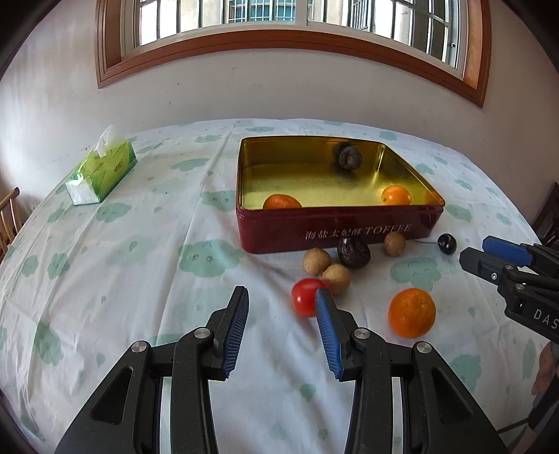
How far off is the dark wrinkled fruit at (347, 157) from whoever took this picture? Report lengths in cm. Reply in plain English.
Answer: The camera sees the dark wrinkled fruit at (347, 157) at a depth of 31.2 cm.
Need depth of the point at (181, 342) from the camera. Report lengths in cm. Reply in plain English.
Answer: The distance from the camera to the point at (181, 342) comes out to 6.8 cm.
The red tomato at (305, 297) is how far from the small black fruit at (447, 243)? Report lengths in cm. Reply in plain English.
Answer: A straight line from the small black fruit at (447, 243) to the red tomato at (305, 297) would be 18.9 cm long.
In this picture, how far from the camera is the red toffee tin at (335, 232)? Report lengths in cm. Reply in plain English.
Answer: The camera depth at the red toffee tin at (335, 232) is 19.6 cm.
Looking at this photo, what's the depth of the green tissue box at (101, 171)? Report lengths in cm. Reply in plain English.
Answer: The green tissue box at (101, 171) lies at roughly 25.0 cm from the camera.
depth check: the red tomato at (305, 297) vs the small black fruit at (447, 243), which is farther
Reply in plain English.
Answer: In this photo, of the red tomato at (305, 297) and the small black fruit at (447, 243), the more distant one is the small black fruit.
the point at (105, 195) further from lens than the dark passion fruit at (353, 251)
Reply YES or NO.
Answer: YES
Find the distance between the dark passion fruit at (353, 251) and the red toffee tin at (335, 232). Report lengths in cm. Reply in plain English.
Answer: In the real scene, the dark passion fruit at (353, 251) and the red toffee tin at (335, 232) are separated by 2.8 cm, point to point.
